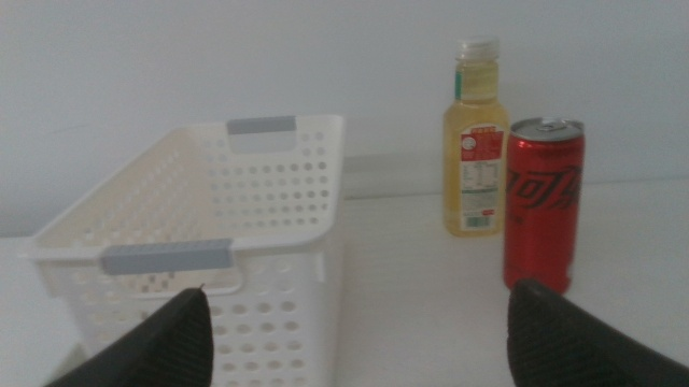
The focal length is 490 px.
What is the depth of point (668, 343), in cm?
37.3
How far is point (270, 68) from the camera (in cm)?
57.9
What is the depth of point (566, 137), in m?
0.354
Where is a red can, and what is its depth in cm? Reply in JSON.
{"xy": [546, 139], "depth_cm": 35.5}
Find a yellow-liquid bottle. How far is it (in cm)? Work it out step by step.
Position in the image: (477, 119)
Edges: (476, 37), (476, 235)
Span in the image = 235 − 37 = 198 px
Physical span ≈ 20.5 cm
Distance = focal length × physical span / span in the image = 490 × 20.5 / 198 = 50.7 cm
